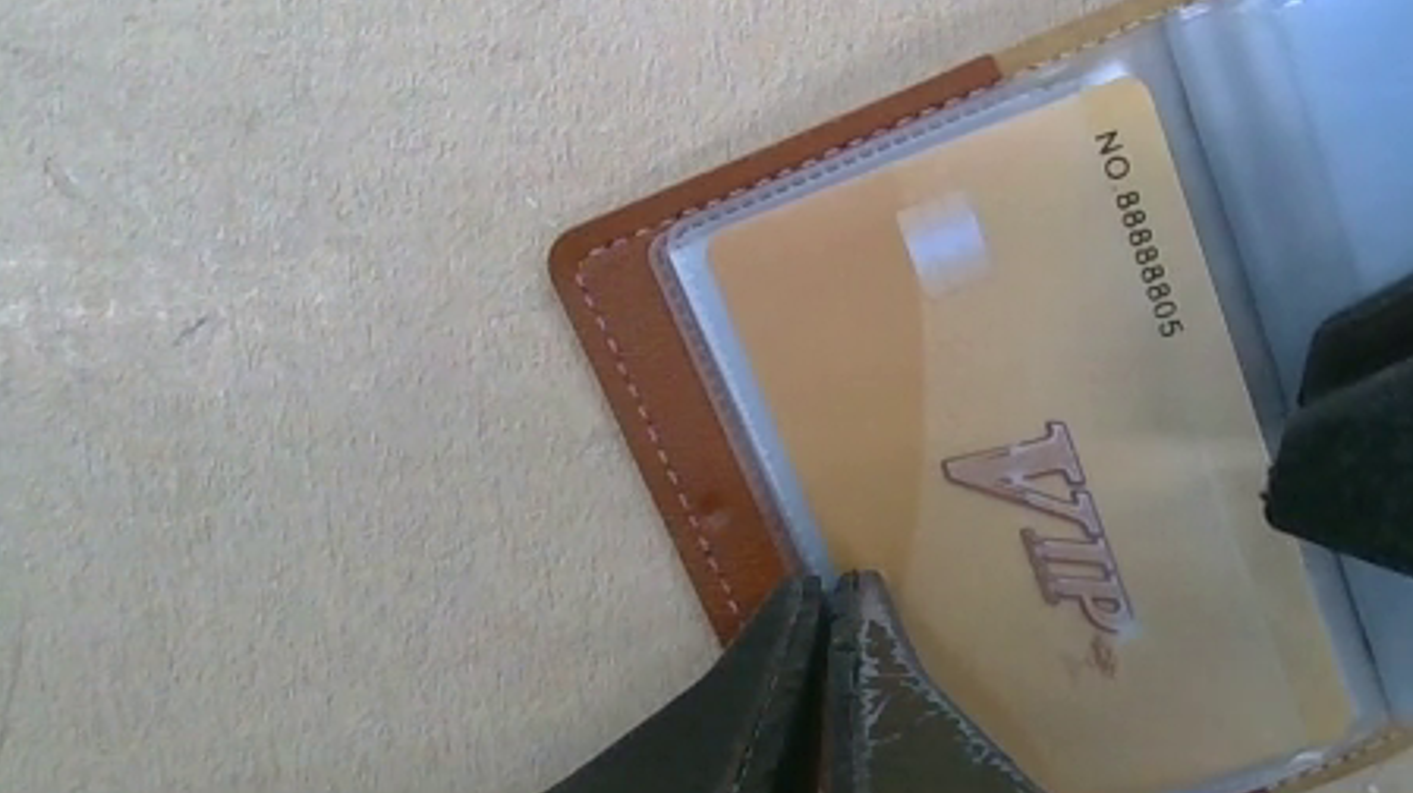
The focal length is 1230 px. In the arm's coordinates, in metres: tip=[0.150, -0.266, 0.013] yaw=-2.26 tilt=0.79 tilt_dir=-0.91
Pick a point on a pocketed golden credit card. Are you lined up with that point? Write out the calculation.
Pocketed golden credit card: at (980, 325)
Going straight down, the gripper lands at: (814, 587)
Error right in the image: about 0.019 m
Error up in the image: about 0.034 m
Image right, in the arm's axes = (cos(yaw), sin(yaw)) = (cos(-2.26), sin(-2.26)) = (-0.636, -0.772)
Image up, in the arm's axes = (-sin(yaw), cos(yaw)) = (0.772, -0.636)
Move = error right * image right + error up * image up = 0.019 * (-0.636, -0.772) + 0.034 * (0.772, -0.636) = (0.014, -0.036) m
New position = tip + move = (0.150, -0.266) + (0.014, -0.036) = (0.164, -0.302) m
Length of the move = sqrt(0.014^2 + (-0.036)^2) = 0.039 m
Lined up (within 0.02 m)? 0.039 >= 0.02, so no
